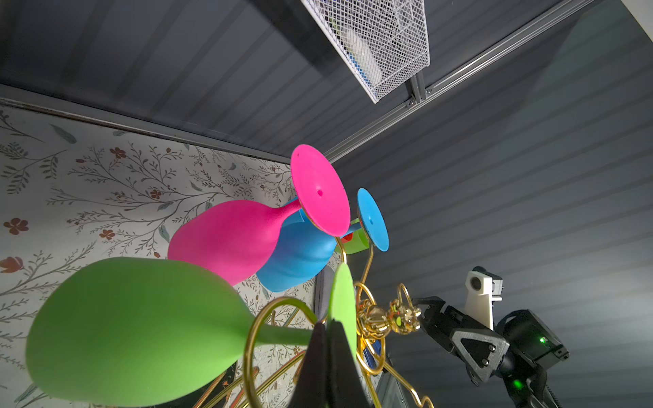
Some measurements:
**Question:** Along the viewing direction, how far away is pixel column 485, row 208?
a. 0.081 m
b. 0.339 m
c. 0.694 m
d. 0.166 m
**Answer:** c

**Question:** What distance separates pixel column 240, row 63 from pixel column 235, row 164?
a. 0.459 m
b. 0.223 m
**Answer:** b

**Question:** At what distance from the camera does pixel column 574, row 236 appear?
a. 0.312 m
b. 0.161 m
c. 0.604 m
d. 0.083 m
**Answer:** c

